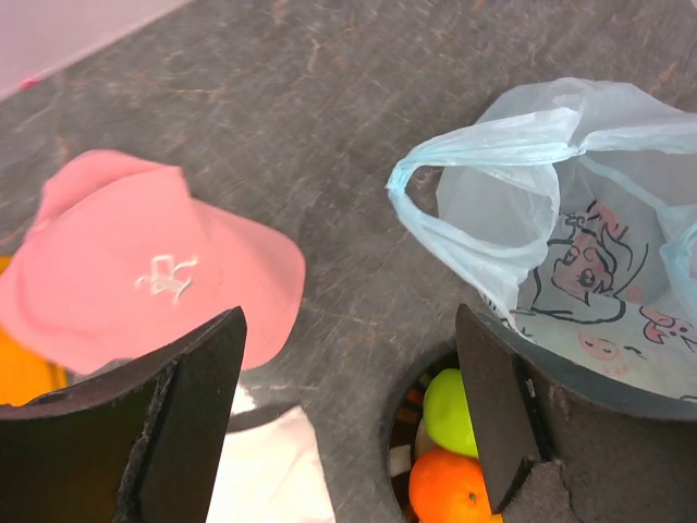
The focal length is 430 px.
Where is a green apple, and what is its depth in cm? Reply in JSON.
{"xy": [447, 411], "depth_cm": 37.8}
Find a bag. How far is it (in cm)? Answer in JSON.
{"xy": [567, 191], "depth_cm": 49.2}
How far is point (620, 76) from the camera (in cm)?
53.8
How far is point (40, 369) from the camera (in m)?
0.37
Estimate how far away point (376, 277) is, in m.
0.46
